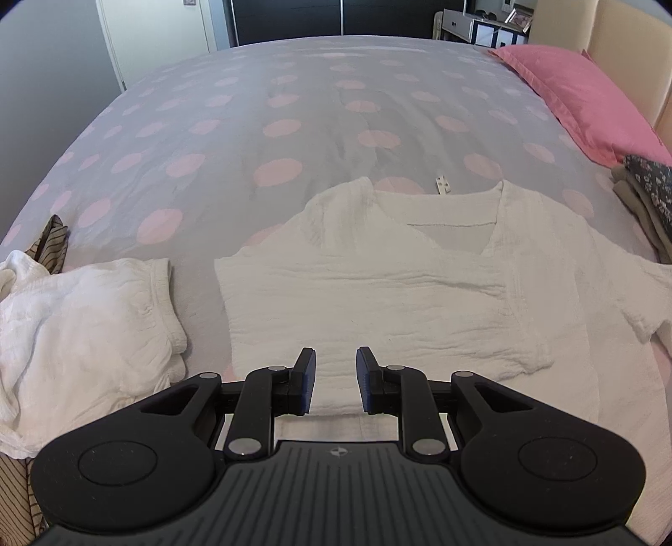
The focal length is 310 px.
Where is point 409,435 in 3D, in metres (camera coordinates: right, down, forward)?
(0.016, 0.035, 0.064)

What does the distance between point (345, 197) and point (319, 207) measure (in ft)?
0.11

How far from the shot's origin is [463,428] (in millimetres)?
76

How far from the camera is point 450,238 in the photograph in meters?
0.36

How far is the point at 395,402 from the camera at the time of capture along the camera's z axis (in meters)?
0.10

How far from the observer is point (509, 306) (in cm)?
29.8

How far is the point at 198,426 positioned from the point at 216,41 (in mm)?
2501

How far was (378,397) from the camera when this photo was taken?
97 millimetres

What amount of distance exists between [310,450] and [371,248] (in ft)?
0.97

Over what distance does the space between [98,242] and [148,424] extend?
454 millimetres

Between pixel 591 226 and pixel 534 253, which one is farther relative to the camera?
pixel 591 226

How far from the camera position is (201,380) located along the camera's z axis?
89 mm

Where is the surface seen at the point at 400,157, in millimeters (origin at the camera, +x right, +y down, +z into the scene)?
(99, -197, 462)

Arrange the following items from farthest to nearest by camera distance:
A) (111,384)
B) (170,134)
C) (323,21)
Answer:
(323,21)
(170,134)
(111,384)

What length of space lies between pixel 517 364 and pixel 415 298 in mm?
124

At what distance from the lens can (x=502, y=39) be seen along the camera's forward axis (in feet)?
3.80

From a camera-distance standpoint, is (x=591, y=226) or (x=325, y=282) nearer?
(x=325, y=282)

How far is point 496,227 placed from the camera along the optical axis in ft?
1.21

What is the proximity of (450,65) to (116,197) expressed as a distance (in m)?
1.05

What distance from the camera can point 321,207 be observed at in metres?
0.36

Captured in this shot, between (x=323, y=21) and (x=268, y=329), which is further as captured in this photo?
(x=323, y=21)

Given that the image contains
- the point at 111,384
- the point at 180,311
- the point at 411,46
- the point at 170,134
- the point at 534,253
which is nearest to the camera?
the point at 111,384

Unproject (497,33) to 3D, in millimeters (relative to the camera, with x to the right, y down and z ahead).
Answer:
(866, -1348, 1134)
